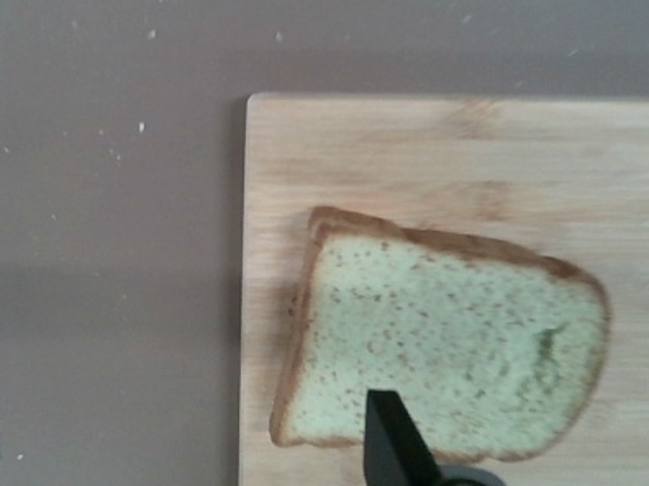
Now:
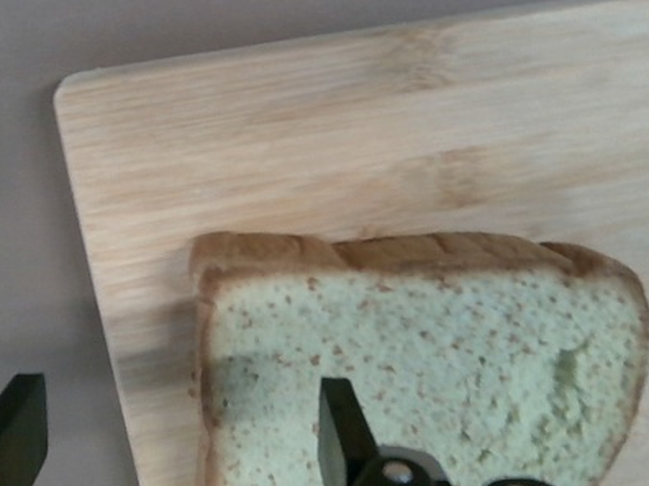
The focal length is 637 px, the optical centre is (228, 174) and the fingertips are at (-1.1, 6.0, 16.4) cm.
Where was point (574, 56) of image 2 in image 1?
[581, 134]
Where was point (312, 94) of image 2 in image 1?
[404, 129]
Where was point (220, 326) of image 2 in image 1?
[322, 262]
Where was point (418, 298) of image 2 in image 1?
[451, 270]
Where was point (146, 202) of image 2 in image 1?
[289, 178]
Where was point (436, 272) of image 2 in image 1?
[465, 255]
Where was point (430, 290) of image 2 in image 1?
[459, 266]
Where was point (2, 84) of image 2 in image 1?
[214, 91]
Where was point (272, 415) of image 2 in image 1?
[343, 329]
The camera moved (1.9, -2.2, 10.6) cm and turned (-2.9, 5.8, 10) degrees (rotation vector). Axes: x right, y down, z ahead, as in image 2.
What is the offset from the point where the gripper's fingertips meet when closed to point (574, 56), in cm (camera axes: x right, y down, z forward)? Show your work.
Same point in image 1: (581, 134)
Lens distortion: small
With the camera's turn undone = (581, 134) rotated by (2.9, -5.8, -10) degrees = (489, 51)
Disparity in x = 489 - 574 = -85 px
Pixels from centre = 489 - 228 = 261 px
Depth = (focal length * move right - pixels from centre * move ahead) / disparity = (637 * 1.9 - 261 * 10.6) / (-85) = (1210.3 - 2766.6) / (-85) = -1556.3 / (-85) = 18.3 cm
Right of the camera = (x - centre x) * depth / focal length = (574 - 228) * 18.3 / 637 = 9.9 cm
Down from the camera = (y - centre y) * depth / focal length = (56 - 174) * 18.3 / 637 = -3.4 cm
Offset = (right, down, depth) - fingertips = (9.9, -3.4, 18.3) - (-1.1, 6.0, 16.4) = (11.0, -9.4, 1.9) cm
Between the fingers? no
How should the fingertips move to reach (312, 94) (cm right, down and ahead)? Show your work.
Same point in image 1: (404, 129)
Lens distortion: small
With the camera's turn undone = (404, 129) rotated by (2.9, -5.8, -10) degrees = (324, 74)
Disparity in y = 74 - 94 = -20 px
Pixels from centre = 74 - 174 = -100 px
Depth = (focal length * move down - pixels from centre * move ahead) / disparity = (637 * (-2.2) - (-100) * 10.6) / (-20) = (-1401.4 - (-1060)) / (-20) = -341.4 / (-20) = 17.1 cm
Right of the camera = (x - centre x) * depth / focal length = (312 - 228) * 17.1 / 637 = 2.3 cm
Down from the camera = (y - centre y) * depth / focal length = (94 - 174) * 17.1 / 637 = -2.1 cm
Offset = (right, down, depth) - fingertips = (2.3, -2.1, 17.1) - (-1.1, 6.0, 16.4) = (3.4, -8.1, 0.7) cm
Between the fingers? no
